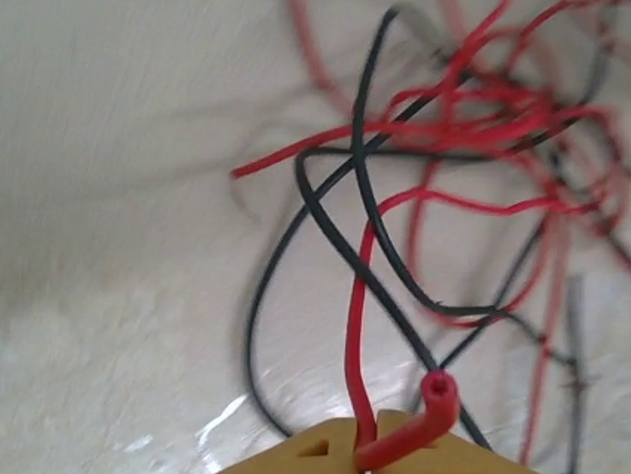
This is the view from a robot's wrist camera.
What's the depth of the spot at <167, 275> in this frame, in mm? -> 182 mm.
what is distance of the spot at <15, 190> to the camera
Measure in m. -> 0.167 m.
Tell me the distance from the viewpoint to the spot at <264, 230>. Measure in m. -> 0.193 m.
